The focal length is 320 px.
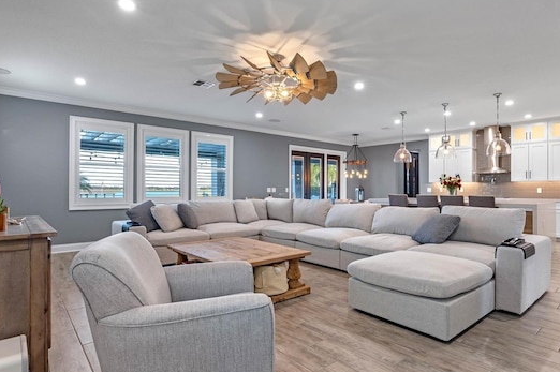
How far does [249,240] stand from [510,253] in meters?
2.84

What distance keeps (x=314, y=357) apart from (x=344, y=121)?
6.01 metres

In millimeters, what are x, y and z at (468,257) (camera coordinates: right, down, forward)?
(1781, 678, 2885)

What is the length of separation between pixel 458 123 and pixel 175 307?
7708mm

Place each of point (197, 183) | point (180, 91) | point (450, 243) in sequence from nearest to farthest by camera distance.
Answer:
point (450, 243) → point (180, 91) → point (197, 183)

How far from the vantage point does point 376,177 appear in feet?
34.2

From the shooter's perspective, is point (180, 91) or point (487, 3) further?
point (180, 91)

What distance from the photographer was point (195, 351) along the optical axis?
1.26 m

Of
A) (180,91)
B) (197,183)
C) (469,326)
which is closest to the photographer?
(469,326)

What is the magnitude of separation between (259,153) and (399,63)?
4970 millimetres

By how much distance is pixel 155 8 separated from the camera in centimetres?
283

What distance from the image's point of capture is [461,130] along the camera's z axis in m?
7.88

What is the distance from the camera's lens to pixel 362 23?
2916mm

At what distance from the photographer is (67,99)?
5.80 m

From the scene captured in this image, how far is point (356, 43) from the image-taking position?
334 centimetres

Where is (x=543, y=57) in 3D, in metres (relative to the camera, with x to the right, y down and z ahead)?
(3.07, -1.50, 3.50)

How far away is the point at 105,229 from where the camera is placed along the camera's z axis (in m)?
6.21

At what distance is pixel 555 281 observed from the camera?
3.66 meters

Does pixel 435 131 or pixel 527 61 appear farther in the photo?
pixel 435 131

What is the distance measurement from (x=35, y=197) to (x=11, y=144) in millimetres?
903

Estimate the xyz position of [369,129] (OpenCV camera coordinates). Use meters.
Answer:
(2.37, -1.49, 8.25)

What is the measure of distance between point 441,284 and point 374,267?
599mm

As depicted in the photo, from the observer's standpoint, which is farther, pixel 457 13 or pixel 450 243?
pixel 450 243
